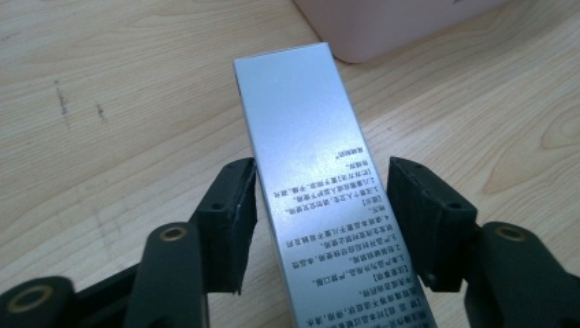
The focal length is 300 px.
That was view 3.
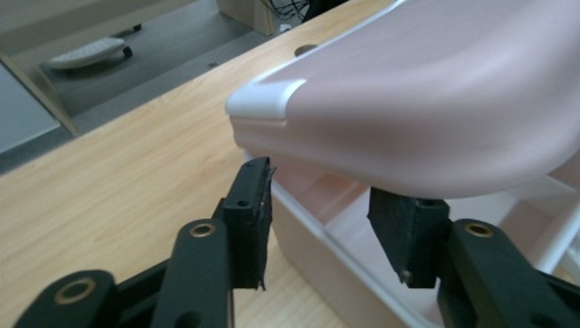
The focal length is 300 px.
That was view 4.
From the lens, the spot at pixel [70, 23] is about 114.2 cm away.
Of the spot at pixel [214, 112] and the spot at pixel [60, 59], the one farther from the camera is the spot at pixel [60, 59].
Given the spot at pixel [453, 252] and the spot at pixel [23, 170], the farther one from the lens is the spot at pixel [23, 170].
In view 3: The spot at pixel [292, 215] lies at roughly 8.1 cm from the camera.
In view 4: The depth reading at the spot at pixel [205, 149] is 37.1 cm.
